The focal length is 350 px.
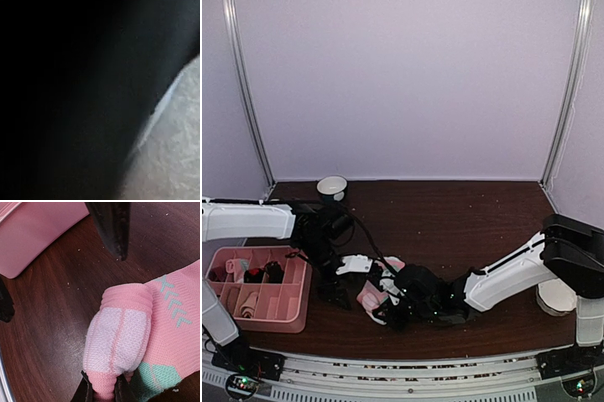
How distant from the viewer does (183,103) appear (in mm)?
152

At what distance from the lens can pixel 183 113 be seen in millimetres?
152

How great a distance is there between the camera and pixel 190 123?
152 mm

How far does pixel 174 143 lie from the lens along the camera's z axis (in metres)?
0.151

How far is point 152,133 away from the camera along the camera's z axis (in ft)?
0.493
